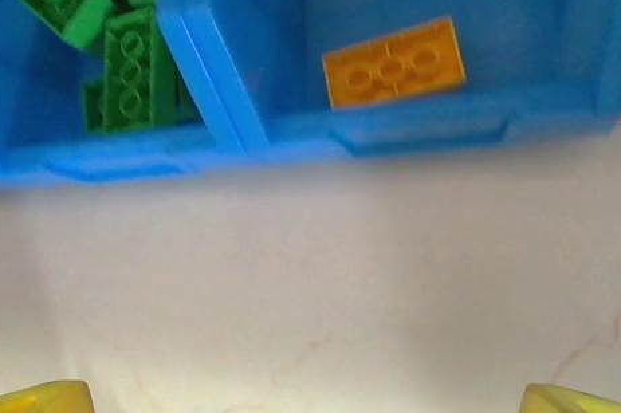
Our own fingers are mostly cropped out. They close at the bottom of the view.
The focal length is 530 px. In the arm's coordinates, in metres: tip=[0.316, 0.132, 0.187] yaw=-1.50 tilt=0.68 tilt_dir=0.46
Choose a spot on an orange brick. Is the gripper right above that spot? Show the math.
Orange brick: at (394, 62)
Going straight down, the gripper lands at: (409, 342)
Error right in the picture ≈ -0.001 m
Error up in the picture ≈ 0.133 m
Picture right, in the arm's axes = (cos(yaw), sin(yaw)) = (cos(-1.50), sin(-1.50)) = (0.071, -0.997)
Picture up, in the arm's axes = (-sin(yaw), cos(yaw)) = (0.997, 0.071)
Move = error right × picture right + error up × picture up = -0.001 × (0.071, -0.997) + 0.133 × (0.997, 0.071) = (0.133, 0.010) m
Target = tip + move = (0.316, 0.132) + (0.133, 0.010) = (0.449, 0.142) m
Length of the move = √(0.133² + 0.010²) = 0.133 m
Lined up (within 0.02 m)? 0.133 ≥ 0.02, so no
